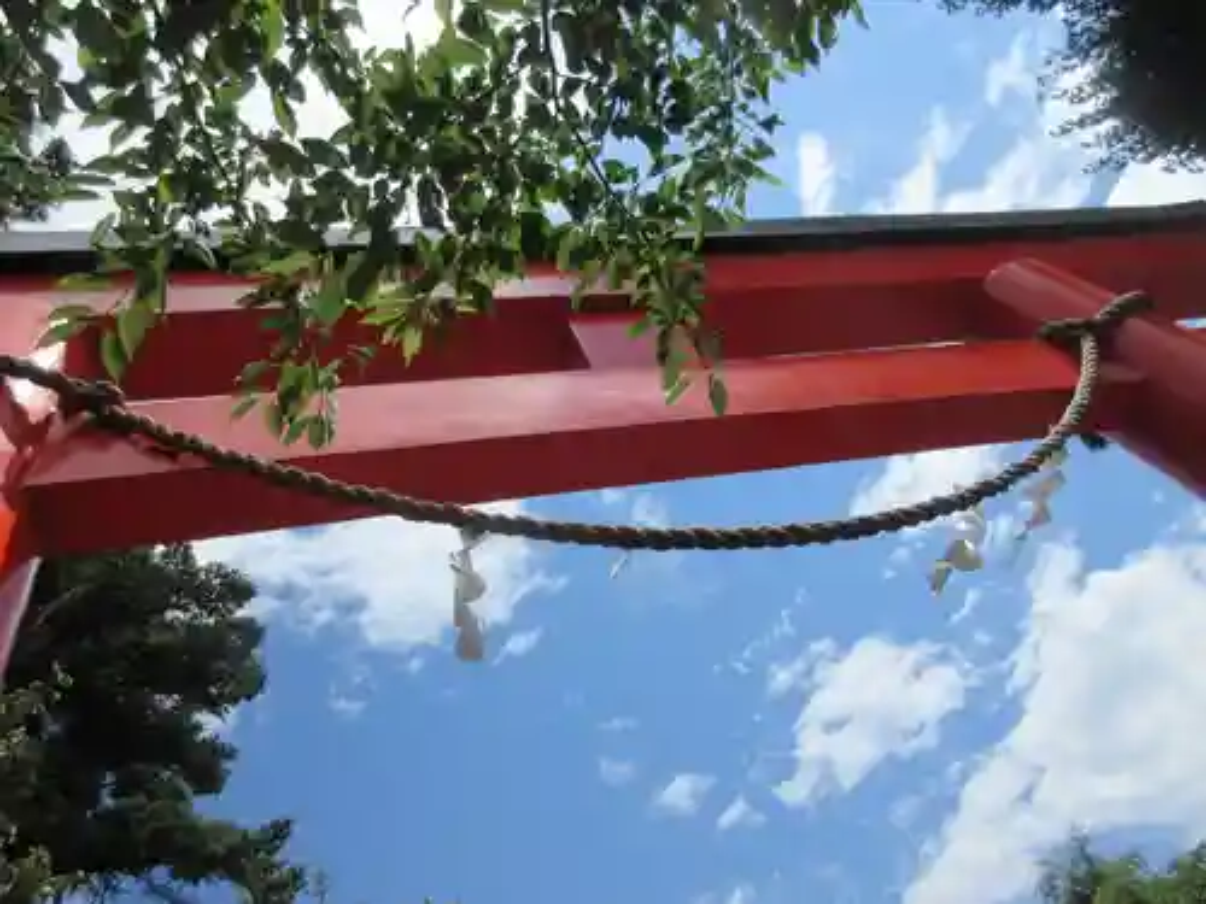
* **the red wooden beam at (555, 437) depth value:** 463 cm
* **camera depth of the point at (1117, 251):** 660 cm
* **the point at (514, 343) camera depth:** 564 cm
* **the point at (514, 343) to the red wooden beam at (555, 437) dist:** 106 cm
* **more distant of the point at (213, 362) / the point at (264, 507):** The point at (213, 362)
